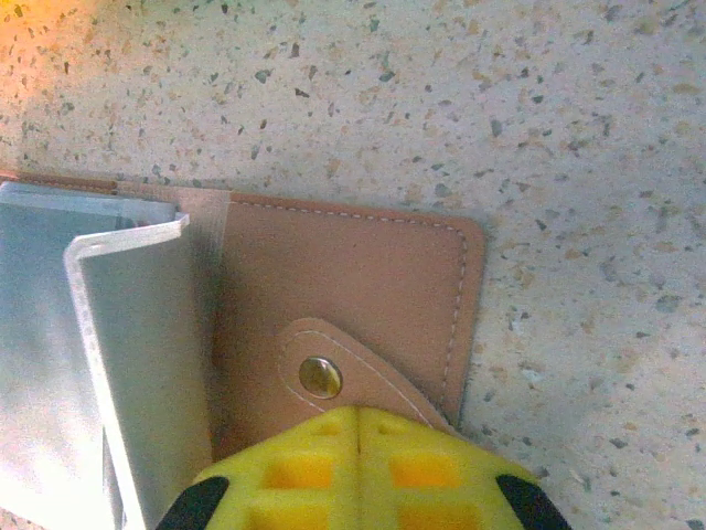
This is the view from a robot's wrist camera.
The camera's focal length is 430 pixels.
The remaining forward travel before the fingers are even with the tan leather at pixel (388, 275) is 0.015m.
